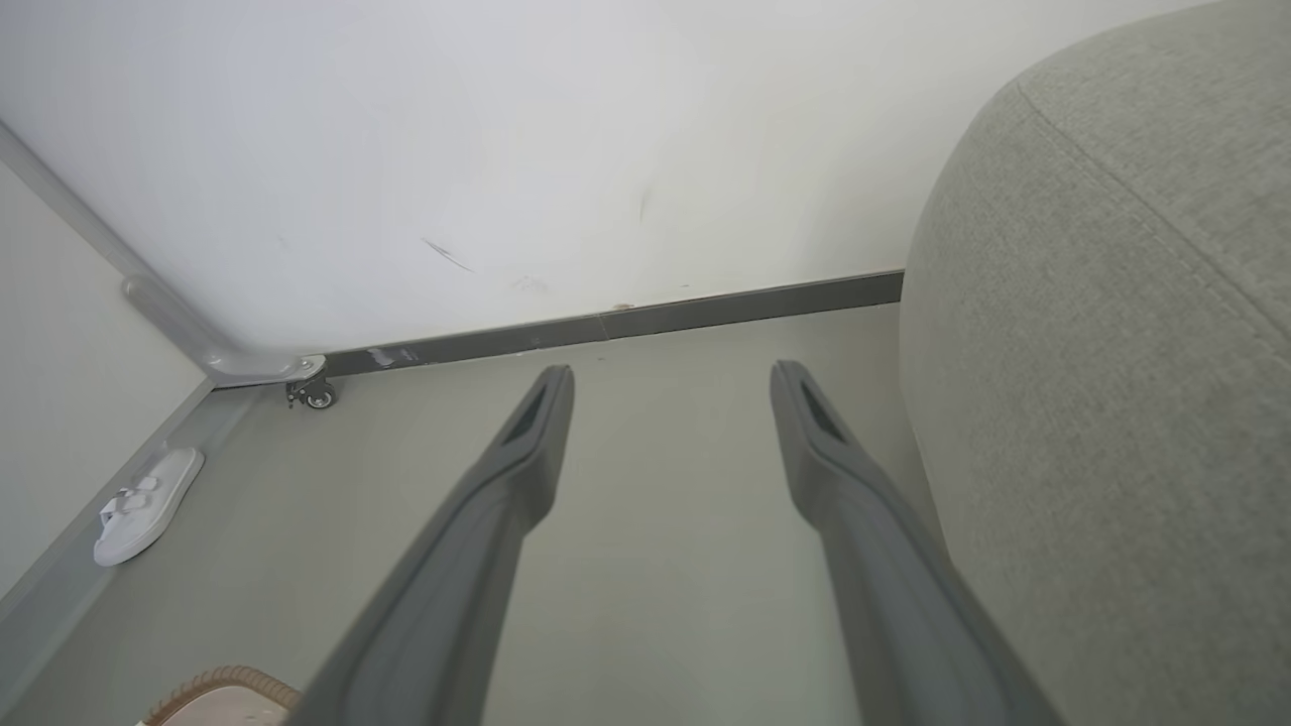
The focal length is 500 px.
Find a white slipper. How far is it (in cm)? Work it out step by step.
Location: (146, 504)
Edge pixels: (131, 488), (166, 527)
Span in pixels = √((166 - 131)² + (527 - 488)²) = 52 px
True span ≈ 6.9 cm
Depth = focal length × true span / span in pixels = 500 × 6.9 / 52 = 66.3 cm
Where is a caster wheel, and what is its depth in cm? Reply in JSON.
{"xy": [320, 399], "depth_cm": 74.3}
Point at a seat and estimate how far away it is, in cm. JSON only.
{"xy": [1109, 354], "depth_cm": 15.1}
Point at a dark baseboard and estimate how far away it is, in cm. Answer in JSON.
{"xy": [706, 307], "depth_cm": 63.6}
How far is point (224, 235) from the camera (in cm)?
62.6
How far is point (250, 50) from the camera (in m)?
0.462
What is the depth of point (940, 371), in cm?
27.4
